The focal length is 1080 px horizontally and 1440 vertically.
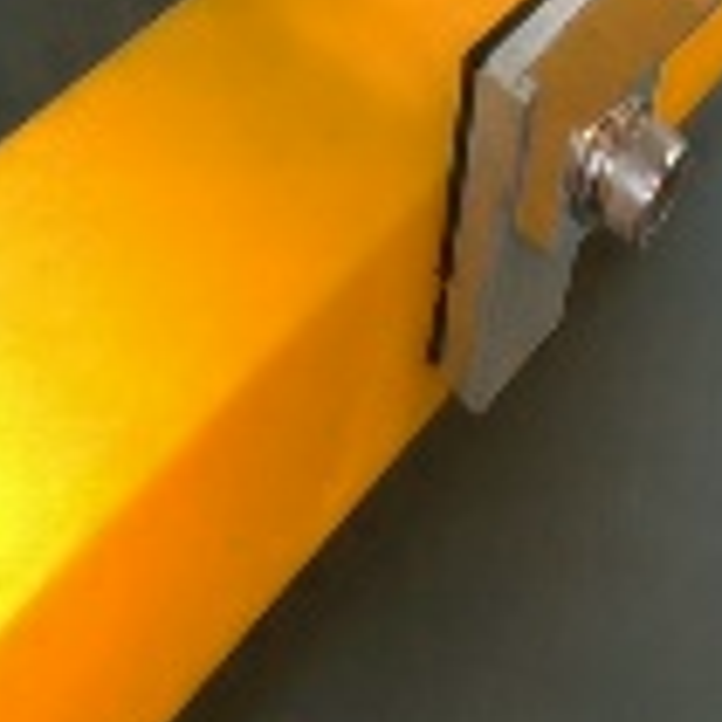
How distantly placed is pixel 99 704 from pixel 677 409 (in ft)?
0.371

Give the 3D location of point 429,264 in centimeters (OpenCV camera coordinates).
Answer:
(0.8, -0.8, 12.3)

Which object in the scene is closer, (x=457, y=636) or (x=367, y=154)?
(x=367, y=154)

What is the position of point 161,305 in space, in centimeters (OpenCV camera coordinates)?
(-2.0, -0.4, 10.6)

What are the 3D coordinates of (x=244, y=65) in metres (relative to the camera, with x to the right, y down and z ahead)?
(-0.013, -0.025, 0.124)

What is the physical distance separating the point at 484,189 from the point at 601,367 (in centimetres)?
8.2

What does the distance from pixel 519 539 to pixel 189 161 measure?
7.8 cm

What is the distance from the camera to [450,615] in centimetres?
16.3

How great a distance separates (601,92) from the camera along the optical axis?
0.352 feet

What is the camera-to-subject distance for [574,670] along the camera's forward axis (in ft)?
0.520

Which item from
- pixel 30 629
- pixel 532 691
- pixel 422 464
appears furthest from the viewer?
pixel 422 464

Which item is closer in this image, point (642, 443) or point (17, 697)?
point (17, 697)

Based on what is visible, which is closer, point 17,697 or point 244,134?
point 17,697

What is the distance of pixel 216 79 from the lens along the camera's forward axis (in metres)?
0.123

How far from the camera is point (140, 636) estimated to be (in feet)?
0.348

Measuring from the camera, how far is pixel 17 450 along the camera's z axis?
3.78 inches

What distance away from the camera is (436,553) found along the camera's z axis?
0.552 feet

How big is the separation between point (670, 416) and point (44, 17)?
0.401 feet

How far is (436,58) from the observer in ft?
0.419

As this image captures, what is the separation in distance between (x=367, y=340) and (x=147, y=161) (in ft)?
0.091

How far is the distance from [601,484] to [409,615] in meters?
0.037

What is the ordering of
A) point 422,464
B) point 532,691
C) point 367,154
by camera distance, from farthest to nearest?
point 422,464 > point 532,691 > point 367,154

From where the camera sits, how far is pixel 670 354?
190 millimetres
